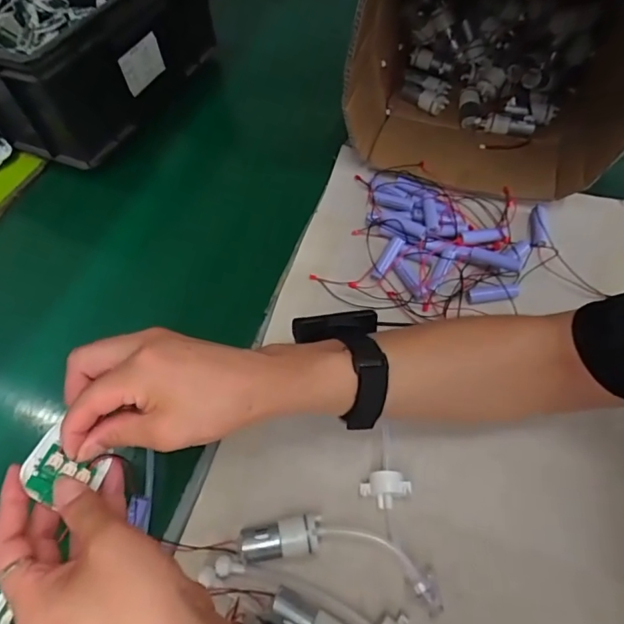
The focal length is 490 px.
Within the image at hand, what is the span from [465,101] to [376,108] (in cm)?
11.8

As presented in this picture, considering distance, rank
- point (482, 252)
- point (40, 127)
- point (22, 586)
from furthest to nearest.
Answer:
1. point (40, 127)
2. point (482, 252)
3. point (22, 586)

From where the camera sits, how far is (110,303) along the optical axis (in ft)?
2.02

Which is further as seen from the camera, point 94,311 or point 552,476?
point 94,311

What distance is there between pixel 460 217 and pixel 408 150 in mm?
120

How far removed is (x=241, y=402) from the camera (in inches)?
12.63

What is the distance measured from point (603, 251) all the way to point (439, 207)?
19.6cm

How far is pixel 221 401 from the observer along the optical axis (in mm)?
313

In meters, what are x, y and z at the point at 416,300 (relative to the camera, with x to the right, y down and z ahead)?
(0.106, -0.013, 0.506)

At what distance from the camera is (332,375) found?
347 millimetres

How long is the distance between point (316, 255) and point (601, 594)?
1.197ft

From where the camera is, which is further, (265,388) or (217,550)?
(217,550)

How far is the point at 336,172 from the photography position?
1.965ft

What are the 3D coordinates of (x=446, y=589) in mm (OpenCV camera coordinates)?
(97, 200, 387)

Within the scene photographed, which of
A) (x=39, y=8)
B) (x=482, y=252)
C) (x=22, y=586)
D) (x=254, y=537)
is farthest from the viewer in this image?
(x=39, y=8)

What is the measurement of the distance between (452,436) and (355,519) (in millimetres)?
108

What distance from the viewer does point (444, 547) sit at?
40.0 centimetres

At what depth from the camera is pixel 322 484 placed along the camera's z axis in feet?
1.39

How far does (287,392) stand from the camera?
337mm

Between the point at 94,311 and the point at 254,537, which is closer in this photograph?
the point at 254,537

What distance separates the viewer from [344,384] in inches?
13.78

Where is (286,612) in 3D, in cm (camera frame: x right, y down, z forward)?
(-1.9, 20.6, 36.4)

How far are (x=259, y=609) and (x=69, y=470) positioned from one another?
6.57 inches
